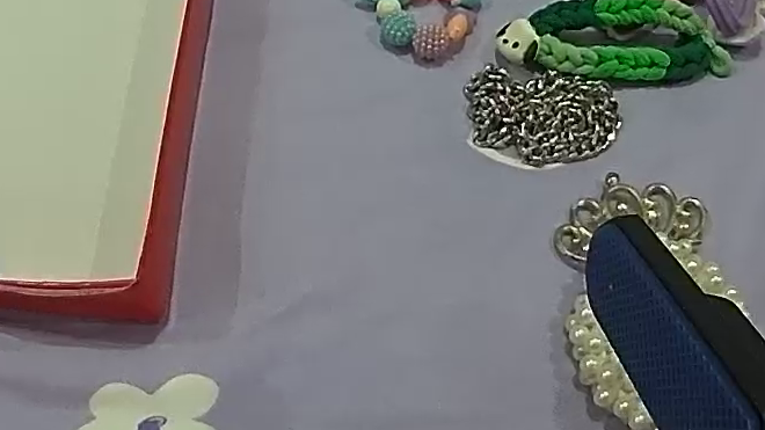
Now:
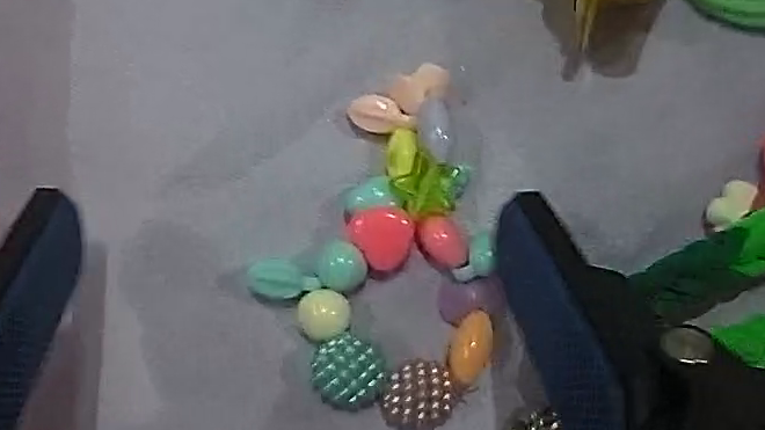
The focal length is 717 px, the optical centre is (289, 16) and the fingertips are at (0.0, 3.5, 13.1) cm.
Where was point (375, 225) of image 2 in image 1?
out of view
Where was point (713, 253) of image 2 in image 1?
[582, 5]
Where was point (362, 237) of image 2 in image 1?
out of view
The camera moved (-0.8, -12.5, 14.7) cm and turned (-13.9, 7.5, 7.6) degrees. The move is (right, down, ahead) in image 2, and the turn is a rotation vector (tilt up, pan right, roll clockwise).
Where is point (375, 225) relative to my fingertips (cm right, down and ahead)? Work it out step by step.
Same point in image 1: out of view, so can't triangulate
Estimated depth ≈ 12.6 cm
Right of the camera ≈ 1.6 cm
Down from the camera ≈ 3.8 cm
Offset = (right, down, depth) − fingertips = (1.6, 3.8, 12.6) − (0.0, 3.5, 13.1) = (1.6, 0.3, -0.5) cm
Would the fingertips close on that exact spot? yes
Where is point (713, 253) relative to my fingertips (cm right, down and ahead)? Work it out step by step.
Same point in image 1: (582, 5)
Lens distortion: too large to triangulate
Estimated depth ≈ 11.4 cm
Right of the camera ≈ 8.1 cm
Down from the camera ≈ 4.5 cm
Offset = (right, down, depth) − fingertips = (8.1, 4.5, 11.4) − (0.0, 3.5, 13.1) = (8.1, 1.0, -1.7) cm
Would the fingertips close on that exact spot? no
